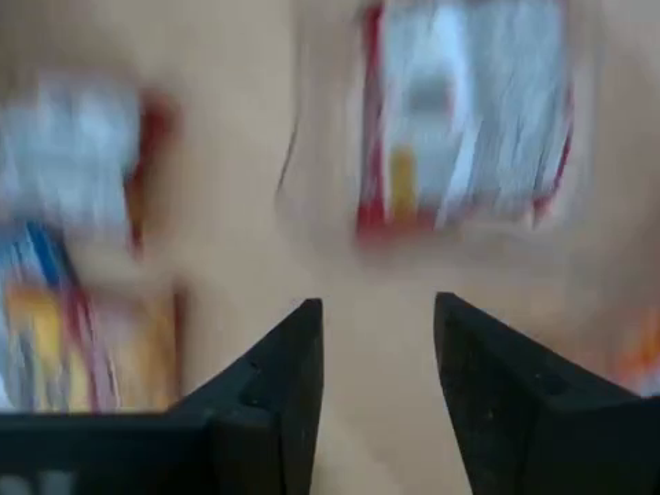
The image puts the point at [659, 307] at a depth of 9.9 inches.
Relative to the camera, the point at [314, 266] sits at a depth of 11.9 inches.
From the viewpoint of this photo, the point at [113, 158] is 11.8 inches away.
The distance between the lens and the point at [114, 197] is 11.8 inches.
